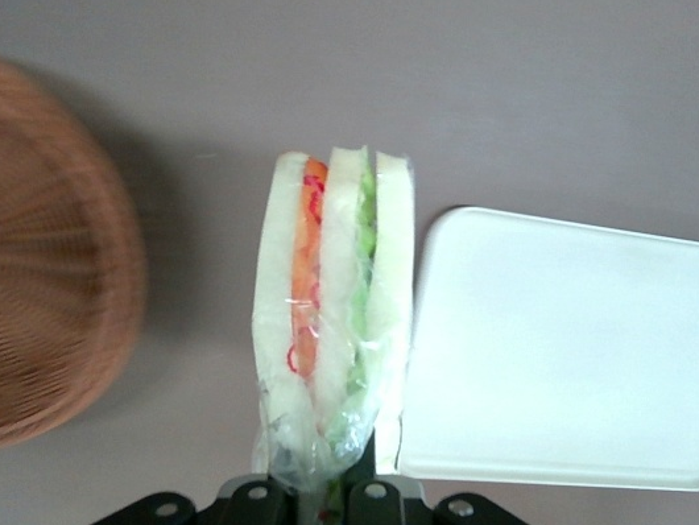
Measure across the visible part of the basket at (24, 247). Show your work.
Physical size: about 24.1 cm
Edges: (45, 92), (45, 430)
Size in the image = 430 - 92 = 338 px
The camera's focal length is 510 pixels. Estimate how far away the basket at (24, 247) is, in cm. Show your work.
Distance = focal length * physical size / size in the image = 510 * 24.1 / 338 = 36.4 cm
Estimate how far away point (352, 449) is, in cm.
12.7
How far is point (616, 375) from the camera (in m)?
0.493
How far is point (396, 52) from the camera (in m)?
0.380
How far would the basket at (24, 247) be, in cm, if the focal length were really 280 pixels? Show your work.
Distance = focal length * physical size / size in the image = 280 * 24.1 / 338 = 20.0 cm
